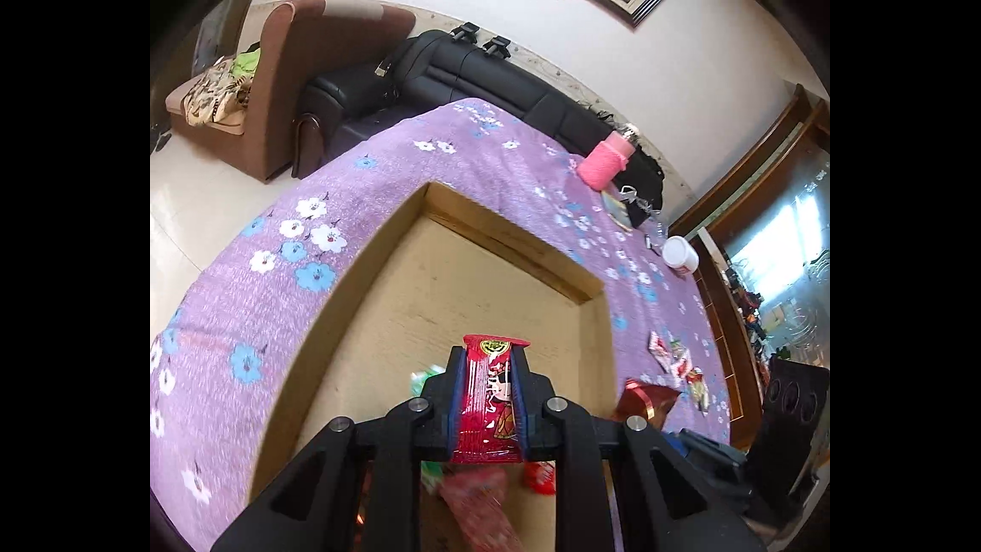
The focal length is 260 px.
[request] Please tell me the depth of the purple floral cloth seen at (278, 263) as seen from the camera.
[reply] ~13.1 cm
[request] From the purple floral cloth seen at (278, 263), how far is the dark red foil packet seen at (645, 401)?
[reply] ~24.2 cm
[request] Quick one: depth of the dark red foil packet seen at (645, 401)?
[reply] ~11.8 cm
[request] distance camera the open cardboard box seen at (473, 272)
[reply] ~22.3 cm
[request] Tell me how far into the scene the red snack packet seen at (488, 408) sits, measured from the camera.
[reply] ~9.3 cm
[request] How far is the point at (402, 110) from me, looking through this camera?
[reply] ~107.2 cm
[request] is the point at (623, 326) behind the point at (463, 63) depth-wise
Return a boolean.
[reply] false
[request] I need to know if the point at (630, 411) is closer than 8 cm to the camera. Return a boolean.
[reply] false
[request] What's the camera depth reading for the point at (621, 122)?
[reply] ~129.4 cm
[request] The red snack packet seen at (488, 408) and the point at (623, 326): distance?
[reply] ~27.9 cm
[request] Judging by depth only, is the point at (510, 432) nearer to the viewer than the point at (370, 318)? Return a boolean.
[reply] true
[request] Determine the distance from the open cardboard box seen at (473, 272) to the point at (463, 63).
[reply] ~142.3 cm
